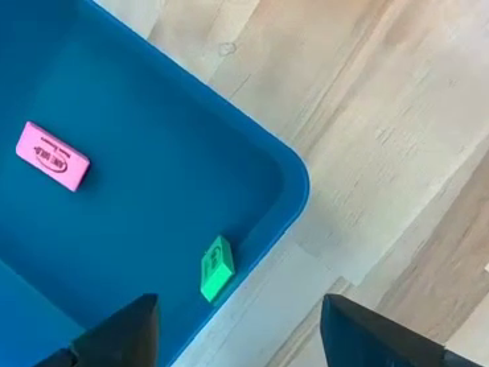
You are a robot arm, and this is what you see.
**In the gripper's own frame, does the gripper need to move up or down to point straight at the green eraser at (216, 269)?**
down

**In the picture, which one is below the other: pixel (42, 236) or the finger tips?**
the finger tips

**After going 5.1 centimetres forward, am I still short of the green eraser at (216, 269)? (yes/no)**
yes

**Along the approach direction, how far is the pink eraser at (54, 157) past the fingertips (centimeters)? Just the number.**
16

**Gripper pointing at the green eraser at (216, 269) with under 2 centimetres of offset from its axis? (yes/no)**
no

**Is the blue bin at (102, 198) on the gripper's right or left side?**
left

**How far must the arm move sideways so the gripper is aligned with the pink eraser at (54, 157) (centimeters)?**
left by 10

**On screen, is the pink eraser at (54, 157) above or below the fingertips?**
above

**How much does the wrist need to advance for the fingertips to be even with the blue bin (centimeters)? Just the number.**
16

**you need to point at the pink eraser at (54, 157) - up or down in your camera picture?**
up

